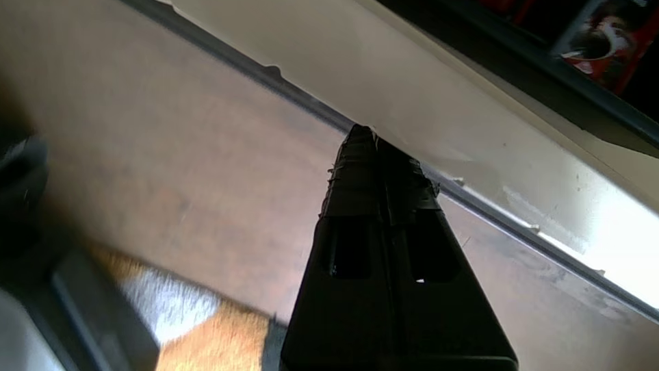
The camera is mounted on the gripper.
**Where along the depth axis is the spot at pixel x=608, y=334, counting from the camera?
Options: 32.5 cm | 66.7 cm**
66.7 cm

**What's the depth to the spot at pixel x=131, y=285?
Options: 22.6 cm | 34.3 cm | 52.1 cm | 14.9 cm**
52.1 cm

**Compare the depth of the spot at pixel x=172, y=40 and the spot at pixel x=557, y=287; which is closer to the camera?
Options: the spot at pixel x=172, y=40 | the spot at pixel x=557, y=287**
the spot at pixel x=172, y=40

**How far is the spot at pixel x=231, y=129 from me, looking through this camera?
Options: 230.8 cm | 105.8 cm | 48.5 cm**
48.5 cm

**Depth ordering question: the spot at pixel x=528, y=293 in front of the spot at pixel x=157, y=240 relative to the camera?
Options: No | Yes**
No

